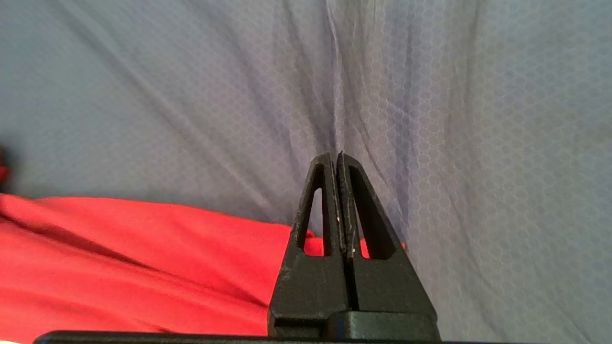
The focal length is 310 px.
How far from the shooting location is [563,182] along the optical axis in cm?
18.7

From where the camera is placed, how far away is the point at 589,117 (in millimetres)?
189

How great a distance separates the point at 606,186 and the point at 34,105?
0.475 meters

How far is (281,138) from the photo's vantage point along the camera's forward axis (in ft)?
0.801

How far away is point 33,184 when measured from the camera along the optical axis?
29.2cm

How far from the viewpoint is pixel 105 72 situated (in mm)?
292

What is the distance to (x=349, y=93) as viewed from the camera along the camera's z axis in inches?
8.93

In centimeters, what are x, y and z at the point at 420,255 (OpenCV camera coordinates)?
(7.6, 5.7, 20.3)

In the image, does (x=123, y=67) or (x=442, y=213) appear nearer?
(x=442, y=213)

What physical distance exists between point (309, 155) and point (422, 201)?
8.6cm

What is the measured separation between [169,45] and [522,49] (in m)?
0.283

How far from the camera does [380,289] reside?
0.074 meters

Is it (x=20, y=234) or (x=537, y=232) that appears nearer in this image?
(x=537, y=232)

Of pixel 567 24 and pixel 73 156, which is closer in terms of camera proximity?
pixel 567 24

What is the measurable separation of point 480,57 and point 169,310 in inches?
10.72

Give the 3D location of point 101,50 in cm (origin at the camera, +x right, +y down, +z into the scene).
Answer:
(-20.0, -11.7, 29.4)

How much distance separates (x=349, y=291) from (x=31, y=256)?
11.02 inches

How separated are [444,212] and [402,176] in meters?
0.036

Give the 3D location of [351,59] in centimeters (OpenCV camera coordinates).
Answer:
(3.3, -8.5, 23.0)

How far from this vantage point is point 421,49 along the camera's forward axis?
220 millimetres

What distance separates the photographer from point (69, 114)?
0.294 metres
